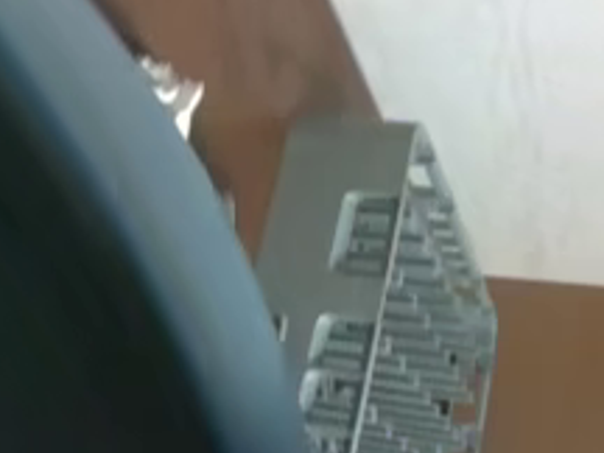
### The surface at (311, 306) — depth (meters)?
0.644 m

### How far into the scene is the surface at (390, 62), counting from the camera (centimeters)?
82.9 cm

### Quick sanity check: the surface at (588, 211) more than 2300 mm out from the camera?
no

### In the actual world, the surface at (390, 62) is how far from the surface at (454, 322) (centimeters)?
28.3 cm

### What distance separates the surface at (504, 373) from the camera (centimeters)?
124.2 cm

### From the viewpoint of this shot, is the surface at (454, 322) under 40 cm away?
no

